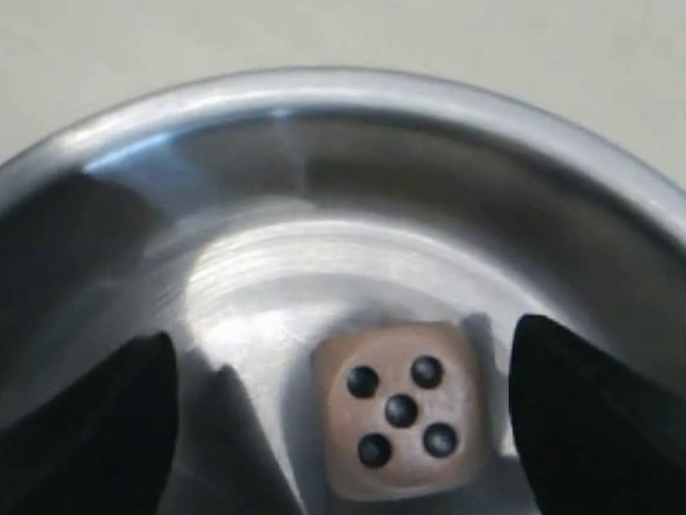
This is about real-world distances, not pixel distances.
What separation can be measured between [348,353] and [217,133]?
4.6 cm

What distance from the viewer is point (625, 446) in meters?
0.083

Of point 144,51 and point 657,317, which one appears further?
point 144,51

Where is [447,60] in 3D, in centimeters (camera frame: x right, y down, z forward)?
(2.6, -4.9, 15.8)

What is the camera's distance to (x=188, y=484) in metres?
0.139

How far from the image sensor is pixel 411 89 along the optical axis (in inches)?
4.31

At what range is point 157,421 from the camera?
0.109m

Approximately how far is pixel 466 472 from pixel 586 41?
0.355 feet

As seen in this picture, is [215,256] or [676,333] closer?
[676,333]

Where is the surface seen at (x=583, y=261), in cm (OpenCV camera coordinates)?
(4.7, 0.1, 12.8)

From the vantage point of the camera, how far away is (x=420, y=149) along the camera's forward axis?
0.118m

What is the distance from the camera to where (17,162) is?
10.7cm

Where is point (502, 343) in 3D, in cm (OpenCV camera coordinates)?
(3.5, 1.9, 14.5)

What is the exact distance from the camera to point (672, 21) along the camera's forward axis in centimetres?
16.0

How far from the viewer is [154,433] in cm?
10.8

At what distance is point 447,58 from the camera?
15.8 cm

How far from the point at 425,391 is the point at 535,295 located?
43mm

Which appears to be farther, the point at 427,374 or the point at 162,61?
the point at 162,61

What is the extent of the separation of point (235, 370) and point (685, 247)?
0.091 metres

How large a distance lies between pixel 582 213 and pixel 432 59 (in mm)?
62

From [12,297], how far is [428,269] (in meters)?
0.086
